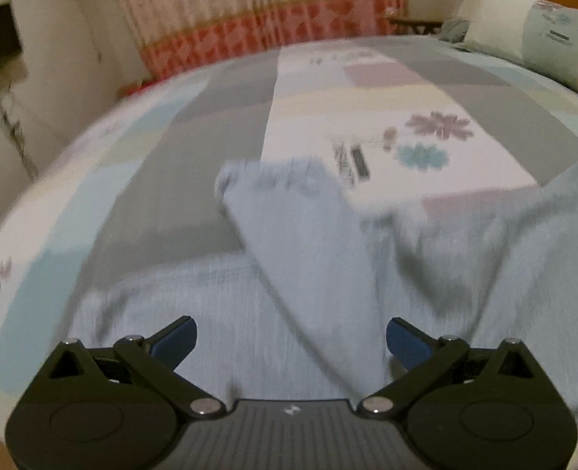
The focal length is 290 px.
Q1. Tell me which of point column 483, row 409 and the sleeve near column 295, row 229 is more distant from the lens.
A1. It would be the sleeve near column 295, row 229.

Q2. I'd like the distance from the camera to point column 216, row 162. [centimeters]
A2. Point column 216, row 162 sits about 40.7 cm away.

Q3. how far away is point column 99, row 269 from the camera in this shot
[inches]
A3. About 11.7 in.

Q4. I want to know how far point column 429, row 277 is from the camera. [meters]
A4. About 0.202 m.

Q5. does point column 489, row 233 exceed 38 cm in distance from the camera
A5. no

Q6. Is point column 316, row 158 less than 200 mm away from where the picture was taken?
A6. no

